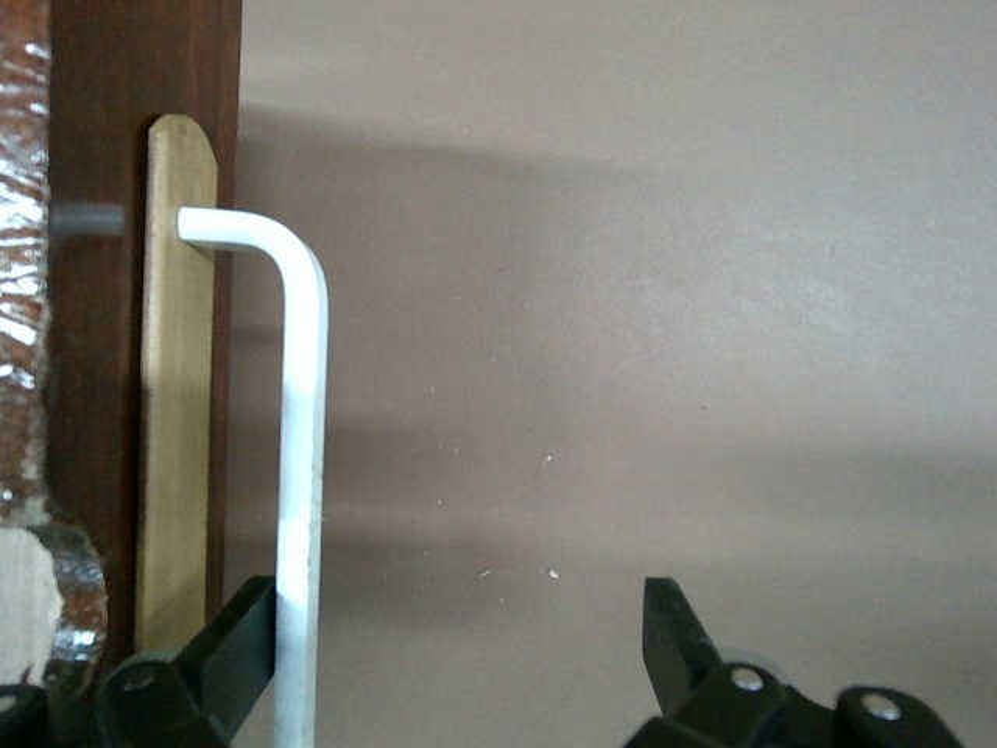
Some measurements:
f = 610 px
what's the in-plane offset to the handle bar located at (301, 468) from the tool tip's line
34mm to the left, 46mm up
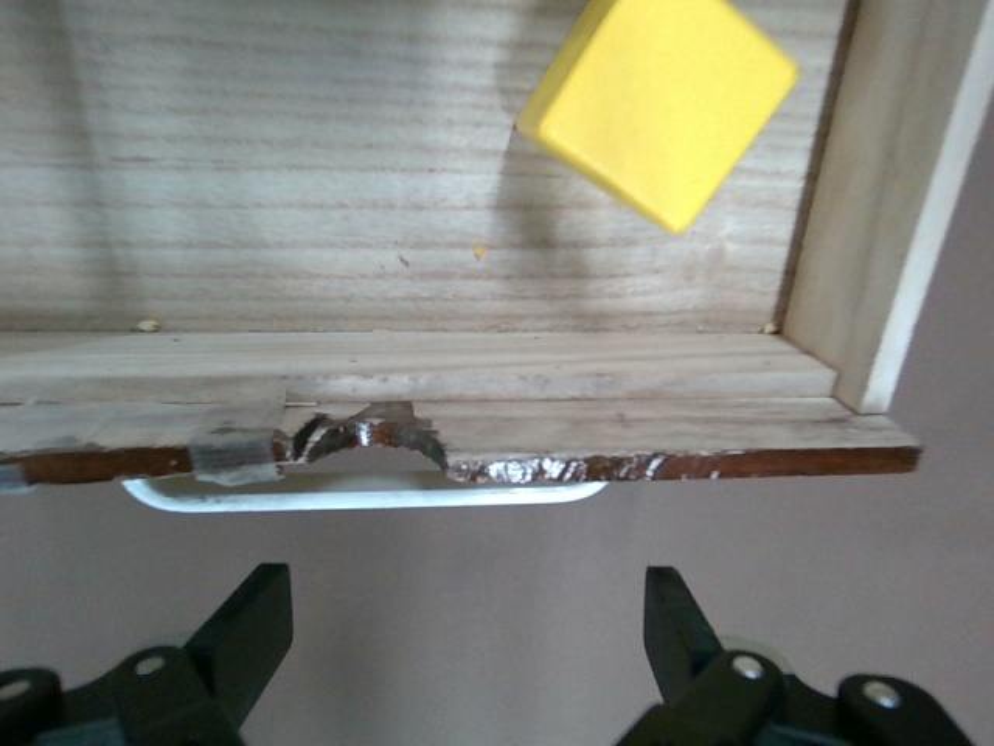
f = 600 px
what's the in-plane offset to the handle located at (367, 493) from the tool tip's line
37mm to the left, 18mm up
